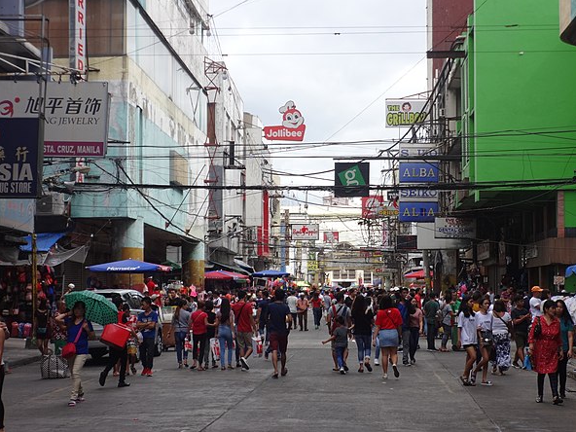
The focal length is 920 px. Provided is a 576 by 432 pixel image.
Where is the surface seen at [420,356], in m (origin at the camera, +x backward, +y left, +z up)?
(-24.65, -3.56, -3.77)

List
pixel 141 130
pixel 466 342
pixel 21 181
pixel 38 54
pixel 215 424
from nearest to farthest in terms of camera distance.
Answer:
pixel 215 424, pixel 466 342, pixel 21 181, pixel 38 54, pixel 141 130

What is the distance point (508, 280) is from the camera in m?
39.3

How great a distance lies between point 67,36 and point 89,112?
41.4 feet

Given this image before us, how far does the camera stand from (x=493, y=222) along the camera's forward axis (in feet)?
144

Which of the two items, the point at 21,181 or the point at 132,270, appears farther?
the point at 132,270

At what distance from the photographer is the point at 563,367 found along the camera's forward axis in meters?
14.4

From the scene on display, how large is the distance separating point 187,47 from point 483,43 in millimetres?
19528

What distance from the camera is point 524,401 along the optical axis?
1452 centimetres

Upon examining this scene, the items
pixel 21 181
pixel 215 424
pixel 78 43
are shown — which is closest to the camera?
pixel 215 424

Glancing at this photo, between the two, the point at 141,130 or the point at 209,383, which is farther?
the point at 141,130

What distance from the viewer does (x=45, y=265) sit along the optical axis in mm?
28553

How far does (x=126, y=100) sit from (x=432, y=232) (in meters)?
19.3

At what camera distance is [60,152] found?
24.4 metres

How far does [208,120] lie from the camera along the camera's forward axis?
200 ft

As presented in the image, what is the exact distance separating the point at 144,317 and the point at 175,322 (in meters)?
2.16

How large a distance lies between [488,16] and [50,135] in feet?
59.7

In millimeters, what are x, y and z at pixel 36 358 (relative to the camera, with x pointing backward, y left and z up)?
(-23800, 6510, -3690)

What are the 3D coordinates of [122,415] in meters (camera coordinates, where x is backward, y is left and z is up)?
(-12.57, 2.27, -2.73)

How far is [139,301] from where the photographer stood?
24205 millimetres

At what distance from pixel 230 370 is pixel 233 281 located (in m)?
44.2

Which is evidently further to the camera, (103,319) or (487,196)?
(487,196)

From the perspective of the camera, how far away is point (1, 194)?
64.9 feet
